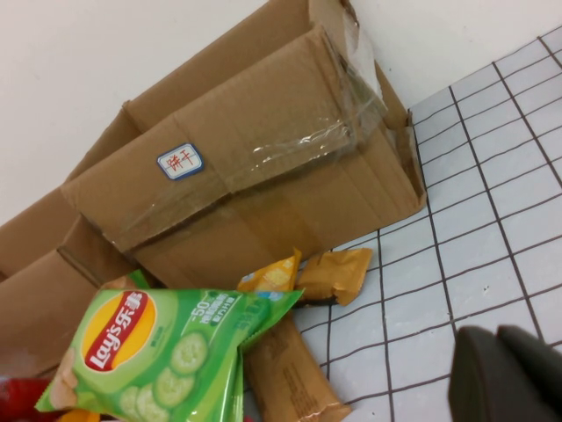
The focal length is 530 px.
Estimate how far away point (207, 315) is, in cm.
37.9
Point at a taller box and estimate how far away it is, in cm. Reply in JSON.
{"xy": [266, 153], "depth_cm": 41.1}
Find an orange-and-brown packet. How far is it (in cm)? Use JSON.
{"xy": [332, 274], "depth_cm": 43.8}
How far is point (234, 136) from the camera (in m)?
0.404
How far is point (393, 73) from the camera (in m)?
0.588
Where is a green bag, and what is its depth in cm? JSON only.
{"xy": [153, 355], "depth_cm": 37.4}
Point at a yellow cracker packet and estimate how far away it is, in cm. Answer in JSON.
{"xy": [277, 277], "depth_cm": 46.5}
